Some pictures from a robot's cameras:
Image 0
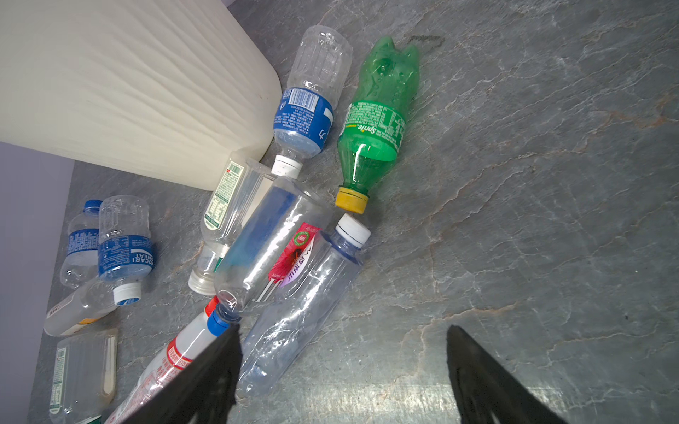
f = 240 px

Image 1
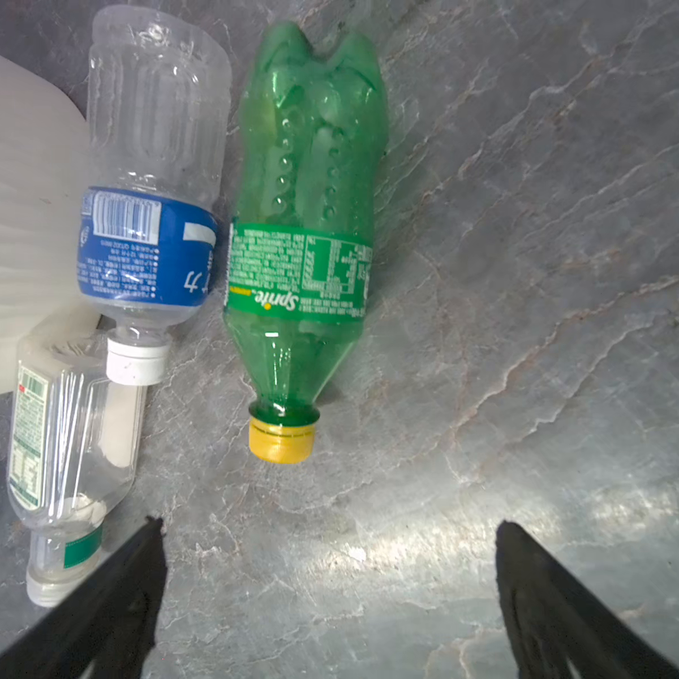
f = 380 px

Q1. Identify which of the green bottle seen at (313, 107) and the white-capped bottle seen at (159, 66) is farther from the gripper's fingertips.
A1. white-capped bottle

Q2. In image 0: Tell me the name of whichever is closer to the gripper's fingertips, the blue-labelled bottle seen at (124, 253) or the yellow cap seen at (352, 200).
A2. yellow cap

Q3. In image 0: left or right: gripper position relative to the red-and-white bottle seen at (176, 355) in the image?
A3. right

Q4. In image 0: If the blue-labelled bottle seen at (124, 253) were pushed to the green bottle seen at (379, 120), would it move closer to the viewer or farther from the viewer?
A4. closer

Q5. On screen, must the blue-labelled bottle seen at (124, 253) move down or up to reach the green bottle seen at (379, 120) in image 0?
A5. up

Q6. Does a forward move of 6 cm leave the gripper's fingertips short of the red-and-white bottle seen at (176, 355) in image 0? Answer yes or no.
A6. Yes.

